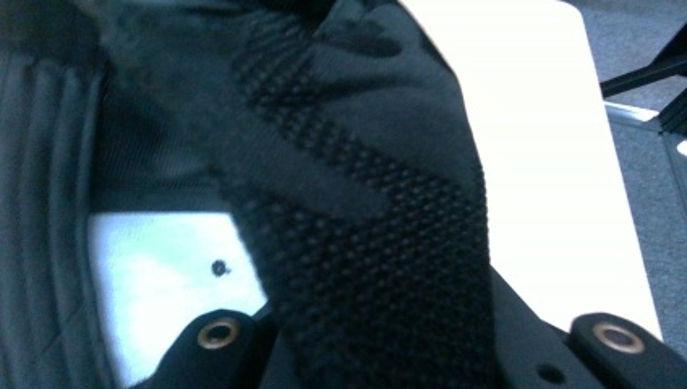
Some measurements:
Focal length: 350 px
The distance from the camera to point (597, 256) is 21.3cm.
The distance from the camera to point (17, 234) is 17.9cm.
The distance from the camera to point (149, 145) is 20.9cm.
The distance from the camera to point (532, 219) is 22.6cm.
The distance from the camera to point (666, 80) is 121.7cm.
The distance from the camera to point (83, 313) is 17.1cm.
